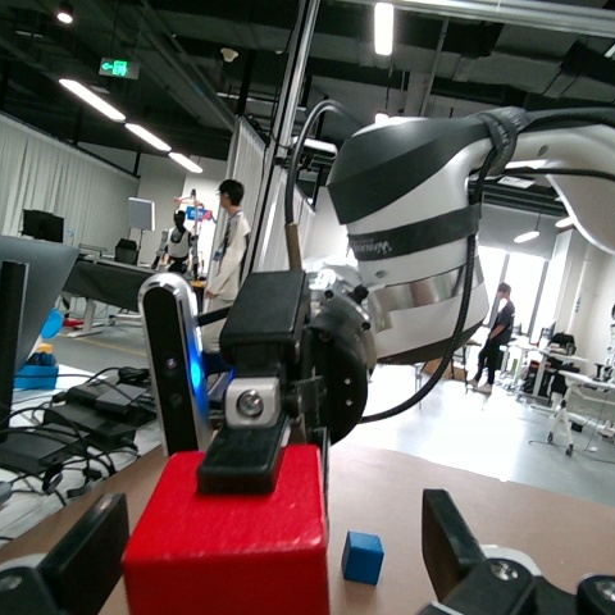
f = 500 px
Does the blue block at (363,554) have a width smaller than 40 mm?

No.

In image coordinates, is the red block at (204,554) located right or left of the blue block at (363,554)?

left

camera-relative depth of the red block at (204,554) versus the blue block at (363,554): closer or farther?

closer

